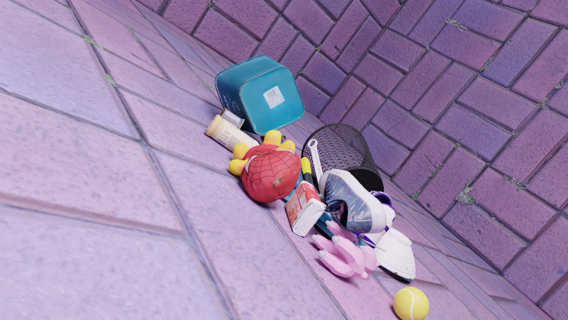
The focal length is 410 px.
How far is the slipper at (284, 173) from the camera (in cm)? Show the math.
Edge pixels: (276, 130), (289, 184)
Physical size parallel to the image plane: about 15.4 cm
Apparent size = sqrt((289 - 276)^2 + (184 - 130)^2) = 56 px
Distance from the camera = focal length * physical size / apparent size = 410 * 15.4 / 56 = 112.8 cm
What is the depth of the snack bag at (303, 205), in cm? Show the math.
Edge pixels: (316, 191), (290, 225)
Physical size parallel to the image plane: about 9.0 cm
Apparent size = sqrt((316 - 290)^2 + (225 - 191)^2) = 43 px
Distance from the camera = focal length * physical size / apparent size = 410 * 9.0 / 43 = 85.8 cm
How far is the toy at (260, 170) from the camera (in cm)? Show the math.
Edge pixels: (230, 171), (294, 144)
Physical size parallel to the image plane: about 14.8 cm
Apparent size = sqrt((294 - 230)^2 + (171 - 144)^2) = 69 px
Distance from the camera = focal length * physical size / apparent size = 410 * 14.8 / 69 = 87.9 cm
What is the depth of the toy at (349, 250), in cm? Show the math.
Edge pixels: (312, 235), (367, 277)
Physical size parallel to the image plane: about 13.6 cm
Apparent size = sqrt((367 - 312)^2 + (277 - 235)^2) = 69 px
Distance from the camera = focal length * physical size / apparent size = 410 * 13.6 / 69 = 80.8 cm
